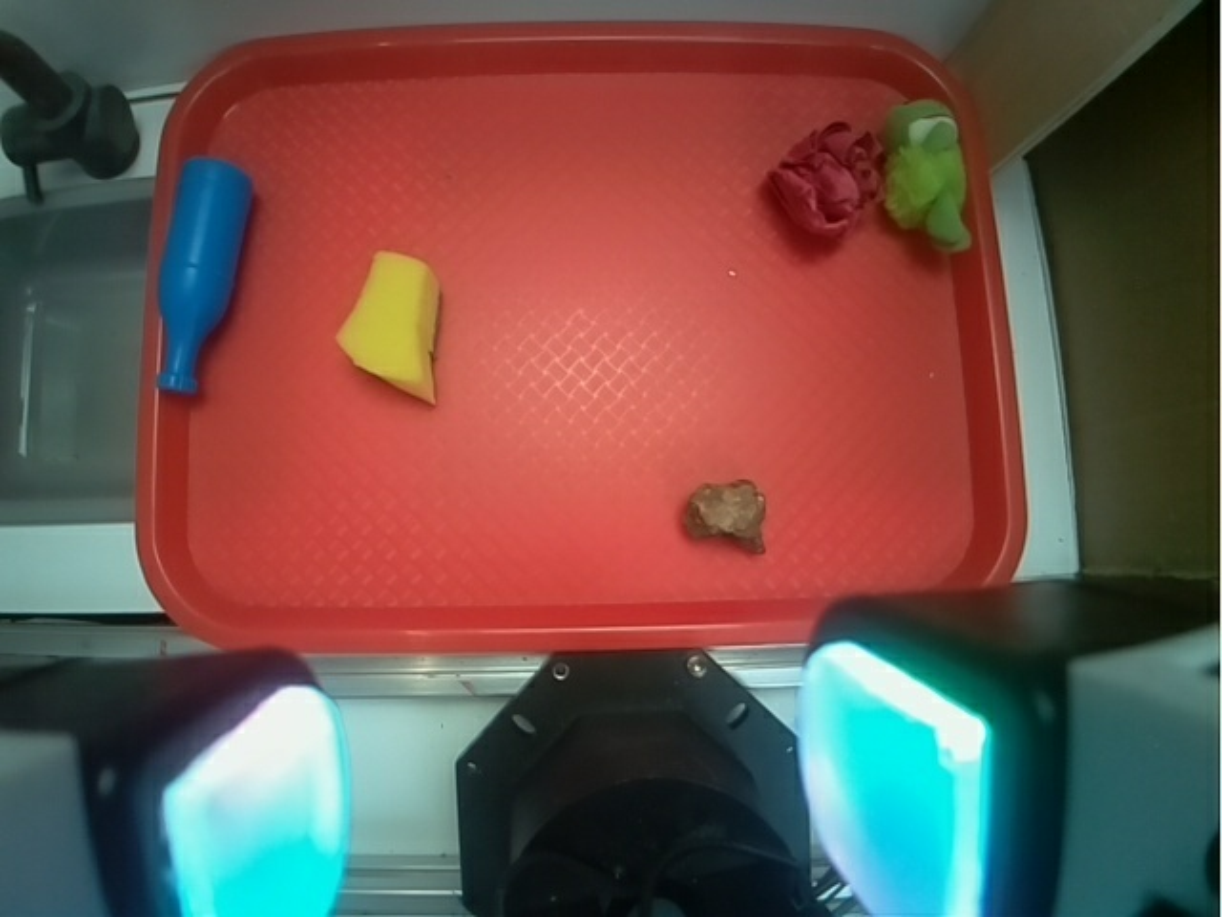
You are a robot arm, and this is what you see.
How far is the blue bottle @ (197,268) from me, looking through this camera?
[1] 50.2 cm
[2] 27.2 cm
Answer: [2] 27.2 cm
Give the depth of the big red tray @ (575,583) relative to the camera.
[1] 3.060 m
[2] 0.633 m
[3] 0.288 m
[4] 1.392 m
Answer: [3] 0.288 m
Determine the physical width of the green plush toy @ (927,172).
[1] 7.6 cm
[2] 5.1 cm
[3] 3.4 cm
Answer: [3] 3.4 cm
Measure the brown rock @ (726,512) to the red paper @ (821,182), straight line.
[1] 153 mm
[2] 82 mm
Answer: [1] 153 mm
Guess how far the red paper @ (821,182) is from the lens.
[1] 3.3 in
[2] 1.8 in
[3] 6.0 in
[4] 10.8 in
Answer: [4] 10.8 in
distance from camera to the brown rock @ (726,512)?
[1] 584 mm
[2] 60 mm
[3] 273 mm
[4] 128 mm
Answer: [3] 273 mm
